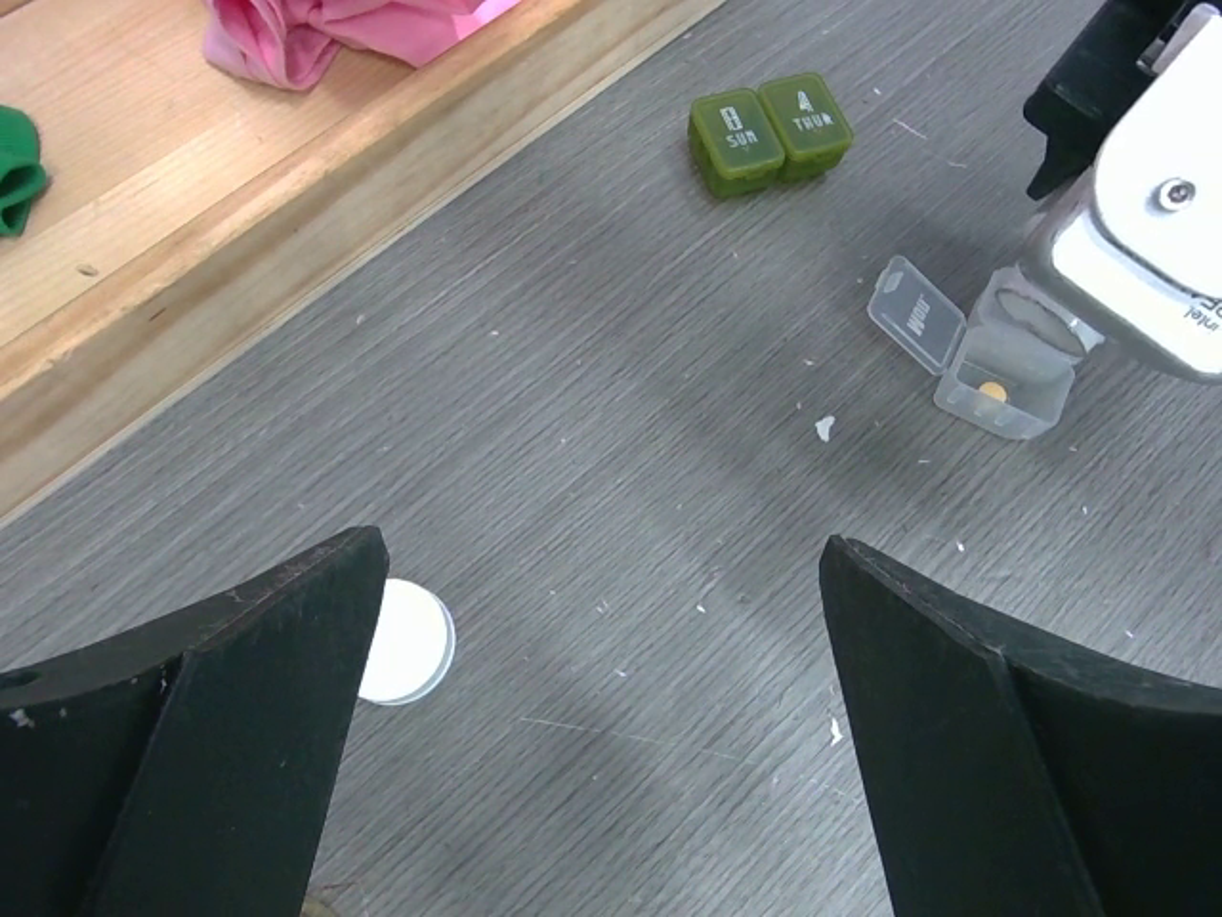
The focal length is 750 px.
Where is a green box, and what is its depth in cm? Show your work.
Pixel: (736, 144)
Opposite edges: (713, 97), (755, 189)
Size in the image = √((755 - 713)² + (189 - 97)²) = 101 px
True size ≈ 4.1 cm
Distance from the camera = focal length · true size / size in the image = 750 · 4.1 / 101 = 30.4 cm
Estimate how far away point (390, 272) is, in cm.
30.0
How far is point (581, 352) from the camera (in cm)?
28.8
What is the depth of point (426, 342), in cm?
28.9
